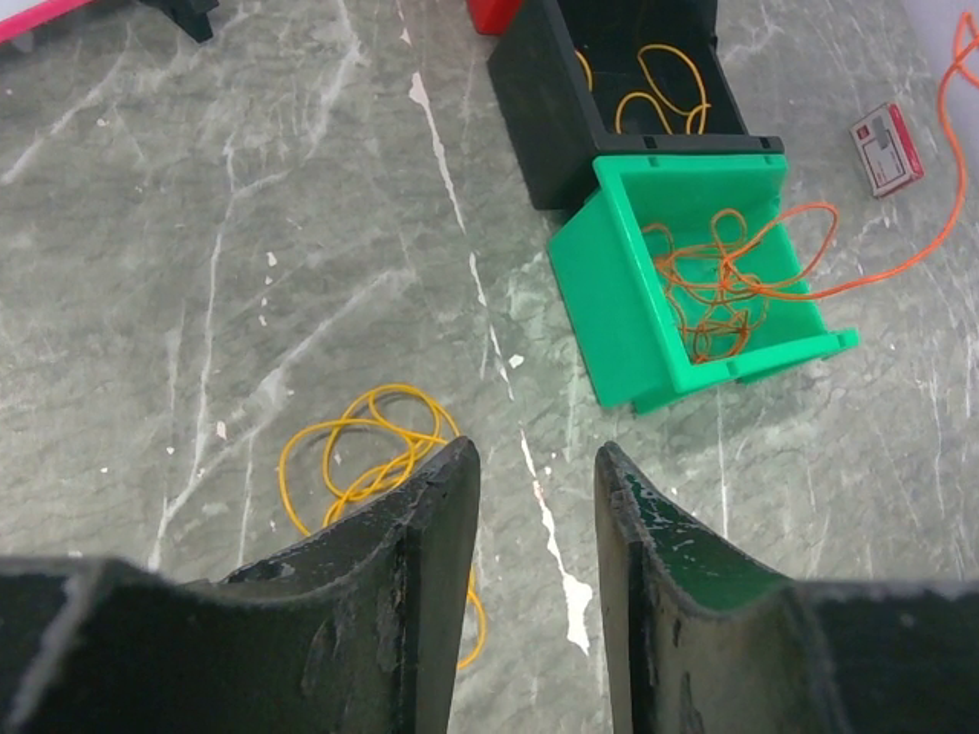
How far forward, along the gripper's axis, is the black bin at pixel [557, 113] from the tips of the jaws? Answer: roughly 238 mm
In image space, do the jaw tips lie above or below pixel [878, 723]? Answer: above
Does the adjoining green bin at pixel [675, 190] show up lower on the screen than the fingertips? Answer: nope
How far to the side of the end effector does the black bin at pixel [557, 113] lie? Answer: right by 1 mm
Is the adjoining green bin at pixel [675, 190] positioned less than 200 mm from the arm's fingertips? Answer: nope
